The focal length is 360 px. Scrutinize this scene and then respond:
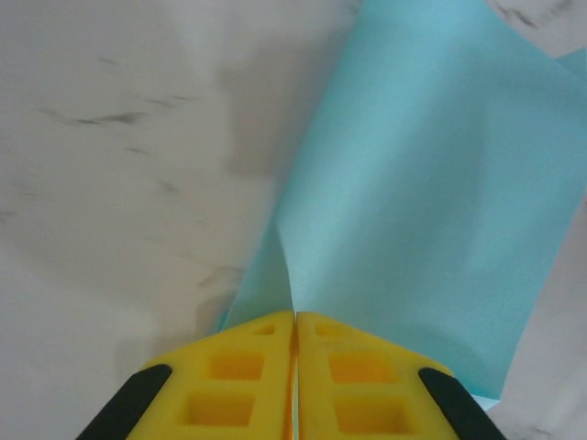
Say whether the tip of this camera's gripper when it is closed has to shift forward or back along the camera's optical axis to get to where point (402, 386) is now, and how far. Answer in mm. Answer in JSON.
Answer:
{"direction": "back", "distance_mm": 37}

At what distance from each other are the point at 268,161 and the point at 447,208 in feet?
0.180

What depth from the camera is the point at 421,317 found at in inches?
4.20

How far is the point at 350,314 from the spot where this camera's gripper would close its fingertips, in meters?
0.016

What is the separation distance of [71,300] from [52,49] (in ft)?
0.160

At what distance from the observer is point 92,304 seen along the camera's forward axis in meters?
0.076

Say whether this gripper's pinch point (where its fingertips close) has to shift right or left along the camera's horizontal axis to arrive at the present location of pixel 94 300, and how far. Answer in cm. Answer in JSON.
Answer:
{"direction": "left", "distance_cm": 4.3}

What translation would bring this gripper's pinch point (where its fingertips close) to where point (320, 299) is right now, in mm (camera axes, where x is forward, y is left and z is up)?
(-2, -6, 9)

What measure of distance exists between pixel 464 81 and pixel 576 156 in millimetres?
50

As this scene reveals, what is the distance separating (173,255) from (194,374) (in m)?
0.028

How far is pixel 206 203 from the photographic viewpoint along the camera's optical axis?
8.0 cm

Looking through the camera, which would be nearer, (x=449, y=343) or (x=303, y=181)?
(x=303, y=181)

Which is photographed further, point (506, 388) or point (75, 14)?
point (506, 388)

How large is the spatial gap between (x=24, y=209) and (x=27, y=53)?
29mm

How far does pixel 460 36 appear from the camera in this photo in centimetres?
9.3

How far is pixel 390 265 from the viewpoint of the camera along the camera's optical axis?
99 millimetres

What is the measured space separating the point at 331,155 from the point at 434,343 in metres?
0.068

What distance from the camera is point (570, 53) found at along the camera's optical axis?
4.19 inches

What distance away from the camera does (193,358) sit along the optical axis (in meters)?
0.066

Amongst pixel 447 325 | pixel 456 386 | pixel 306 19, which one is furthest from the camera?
pixel 447 325

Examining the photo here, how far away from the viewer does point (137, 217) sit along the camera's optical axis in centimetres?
7.6

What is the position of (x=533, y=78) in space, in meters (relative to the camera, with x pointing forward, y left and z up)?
(0.103, -0.070, 0.040)

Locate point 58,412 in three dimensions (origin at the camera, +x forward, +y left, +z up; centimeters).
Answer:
(7.8, 5.1, -4.2)

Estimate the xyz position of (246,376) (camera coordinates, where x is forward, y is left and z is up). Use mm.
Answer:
(72, 9, -32)

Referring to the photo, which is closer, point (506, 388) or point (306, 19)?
point (306, 19)

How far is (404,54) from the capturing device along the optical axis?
89mm

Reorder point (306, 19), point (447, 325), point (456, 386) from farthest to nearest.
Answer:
point (447, 325), point (306, 19), point (456, 386)
